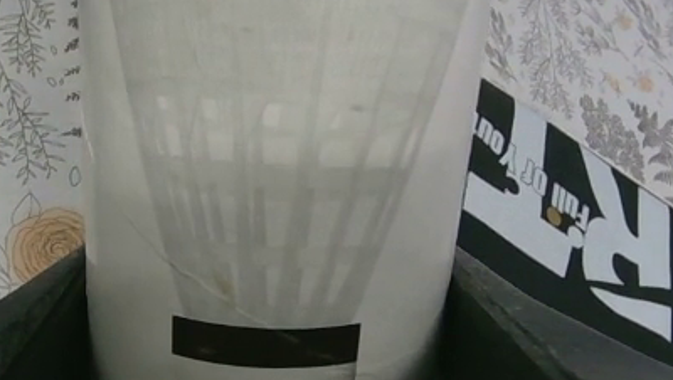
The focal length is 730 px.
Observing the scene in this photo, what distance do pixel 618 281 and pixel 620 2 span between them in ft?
0.912

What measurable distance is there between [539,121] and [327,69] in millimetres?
400

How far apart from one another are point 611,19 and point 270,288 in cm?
57.9

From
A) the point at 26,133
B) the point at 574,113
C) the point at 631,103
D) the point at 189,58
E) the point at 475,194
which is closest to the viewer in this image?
the point at 189,58

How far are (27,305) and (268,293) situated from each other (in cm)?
3.7

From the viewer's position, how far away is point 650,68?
1.992 feet

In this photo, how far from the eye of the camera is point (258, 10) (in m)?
0.084

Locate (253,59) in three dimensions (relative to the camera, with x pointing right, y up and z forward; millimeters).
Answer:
(-10, 15, 85)

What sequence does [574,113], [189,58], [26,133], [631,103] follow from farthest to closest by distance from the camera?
[631,103]
[574,113]
[26,133]
[189,58]

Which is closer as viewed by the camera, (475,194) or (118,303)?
(118,303)

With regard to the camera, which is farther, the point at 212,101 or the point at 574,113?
the point at 574,113

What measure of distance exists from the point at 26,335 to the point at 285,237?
0.037 m

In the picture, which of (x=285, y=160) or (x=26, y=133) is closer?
(x=285, y=160)

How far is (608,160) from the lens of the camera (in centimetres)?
49.6

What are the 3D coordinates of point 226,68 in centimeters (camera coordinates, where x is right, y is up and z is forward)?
(-1.3, 1.5, 8.5)

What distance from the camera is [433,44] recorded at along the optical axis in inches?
3.64

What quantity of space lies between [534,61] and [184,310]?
46.6 cm

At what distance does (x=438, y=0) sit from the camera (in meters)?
0.091

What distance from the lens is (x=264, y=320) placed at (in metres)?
0.096

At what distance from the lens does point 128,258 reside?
97 mm

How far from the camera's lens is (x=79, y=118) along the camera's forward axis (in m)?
0.315

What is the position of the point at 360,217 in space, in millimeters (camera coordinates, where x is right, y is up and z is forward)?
(3, -4, 95)

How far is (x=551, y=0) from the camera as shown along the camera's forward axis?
1.852 feet
